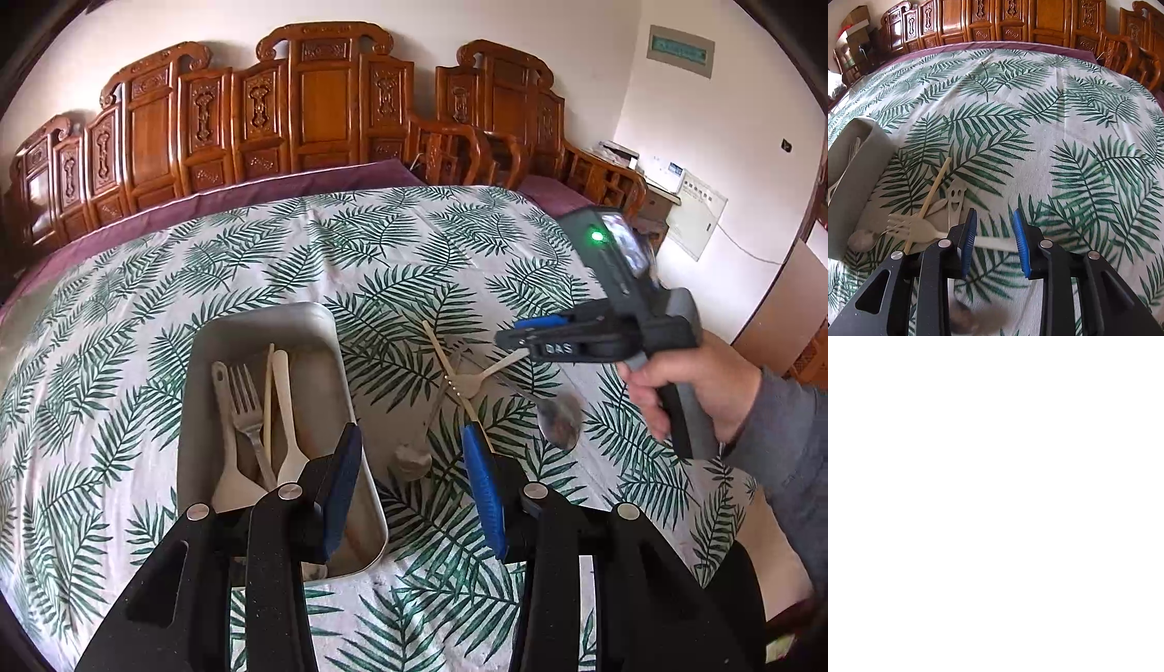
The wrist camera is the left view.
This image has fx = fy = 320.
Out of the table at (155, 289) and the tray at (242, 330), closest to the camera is the tray.
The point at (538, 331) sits 23.3 centimeters from the camera.
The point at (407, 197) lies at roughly 56.5 centimeters from the camera.
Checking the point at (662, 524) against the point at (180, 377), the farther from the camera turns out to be the point at (180, 377).
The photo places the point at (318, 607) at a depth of 14.6 centimeters.
